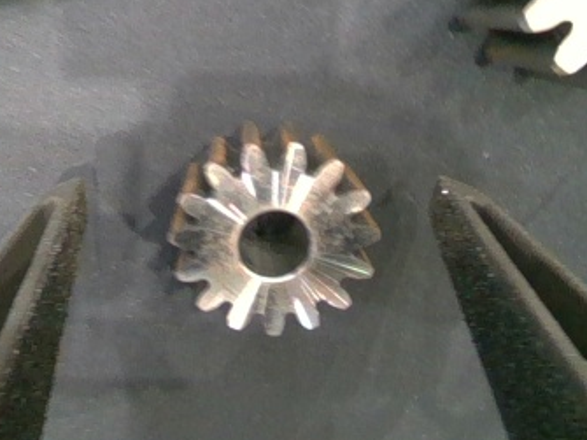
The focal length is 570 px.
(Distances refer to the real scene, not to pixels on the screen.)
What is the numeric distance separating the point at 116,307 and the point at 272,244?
0.051 metres

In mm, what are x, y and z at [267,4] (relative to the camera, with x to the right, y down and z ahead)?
(-6, -46, 122)

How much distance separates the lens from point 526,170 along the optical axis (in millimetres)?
142

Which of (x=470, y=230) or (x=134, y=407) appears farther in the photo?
(x=134, y=407)

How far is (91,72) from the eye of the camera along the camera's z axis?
0.123 metres

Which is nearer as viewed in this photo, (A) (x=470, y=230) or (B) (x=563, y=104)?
(A) (x=470, y=230)

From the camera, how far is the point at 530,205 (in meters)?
0.145

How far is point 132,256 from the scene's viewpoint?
13.9cm

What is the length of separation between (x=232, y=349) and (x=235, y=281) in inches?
1.74

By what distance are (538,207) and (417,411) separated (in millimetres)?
63

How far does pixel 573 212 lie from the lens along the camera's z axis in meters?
0.147

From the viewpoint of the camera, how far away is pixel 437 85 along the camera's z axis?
133 millimetres

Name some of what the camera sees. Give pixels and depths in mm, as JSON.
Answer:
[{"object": "small gear", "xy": [275, 242], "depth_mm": 121}]

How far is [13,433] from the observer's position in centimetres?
7.2

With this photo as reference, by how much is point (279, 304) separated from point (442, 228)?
0.038m

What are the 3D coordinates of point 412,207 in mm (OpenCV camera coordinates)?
(28, -3, 142)

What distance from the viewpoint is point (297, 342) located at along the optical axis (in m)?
0.153

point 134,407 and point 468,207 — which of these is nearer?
point 468,207
